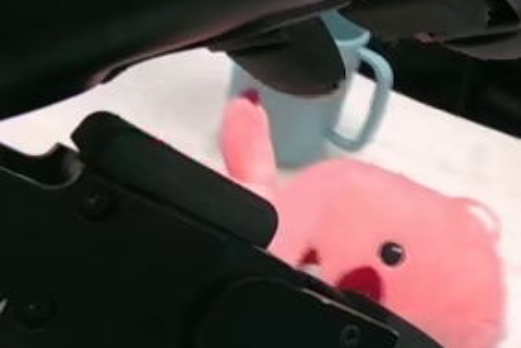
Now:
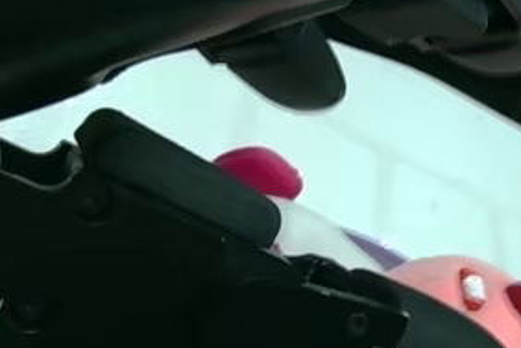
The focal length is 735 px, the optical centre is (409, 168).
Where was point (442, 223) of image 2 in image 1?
out of view
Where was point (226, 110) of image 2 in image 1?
out of view
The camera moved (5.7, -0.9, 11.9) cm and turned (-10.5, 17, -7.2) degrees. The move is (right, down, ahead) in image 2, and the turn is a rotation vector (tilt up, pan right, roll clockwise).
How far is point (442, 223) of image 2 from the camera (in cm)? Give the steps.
In image 1: out of view, so can't triangulate
Depth by eye: about 45.8 cm
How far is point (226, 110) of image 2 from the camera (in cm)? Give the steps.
In image 1: out of view, so can't triangulate
Depth by eye: about 40.6 cm
